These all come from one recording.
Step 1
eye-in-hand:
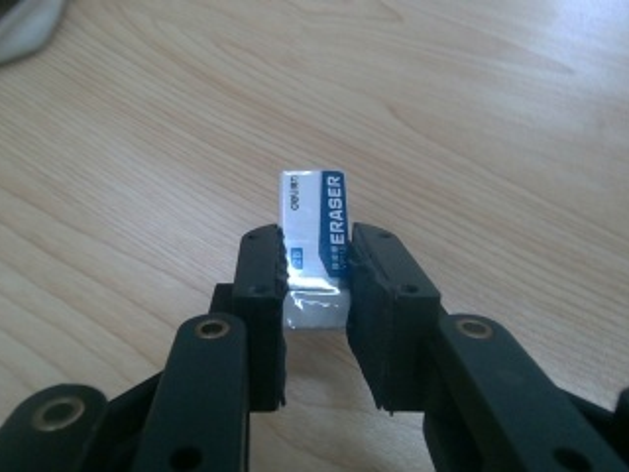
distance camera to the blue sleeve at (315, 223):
9.7 cm
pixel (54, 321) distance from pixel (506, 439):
12.9 cm
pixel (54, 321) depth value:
12.8 cm
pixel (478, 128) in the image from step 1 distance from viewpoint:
16.4 cm
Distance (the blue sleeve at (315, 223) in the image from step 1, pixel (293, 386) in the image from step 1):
5.2 cm
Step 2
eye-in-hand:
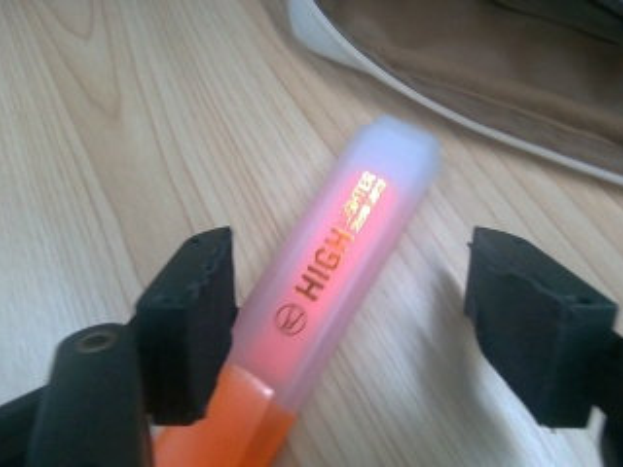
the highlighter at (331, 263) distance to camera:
10.0 cm
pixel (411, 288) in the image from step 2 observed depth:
11.4 cm
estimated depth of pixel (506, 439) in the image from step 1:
5.1 cm
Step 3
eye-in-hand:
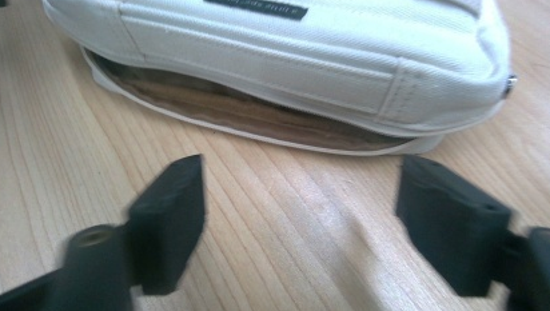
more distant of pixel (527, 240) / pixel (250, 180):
pixel (250, 180)
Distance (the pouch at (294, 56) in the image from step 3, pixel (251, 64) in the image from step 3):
1.9 cm
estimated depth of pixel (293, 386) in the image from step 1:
12.2 cm
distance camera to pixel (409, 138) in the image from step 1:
16.1 cm
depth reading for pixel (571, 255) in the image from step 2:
11.6 cm
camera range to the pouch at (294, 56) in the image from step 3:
11.3 cm
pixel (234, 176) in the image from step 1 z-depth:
15.3 cm
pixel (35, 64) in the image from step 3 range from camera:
18.6 cm
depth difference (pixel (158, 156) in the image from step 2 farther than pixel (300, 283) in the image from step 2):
3.4 cm
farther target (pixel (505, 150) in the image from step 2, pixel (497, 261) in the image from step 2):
pixel (505, 150) in the image from step 2
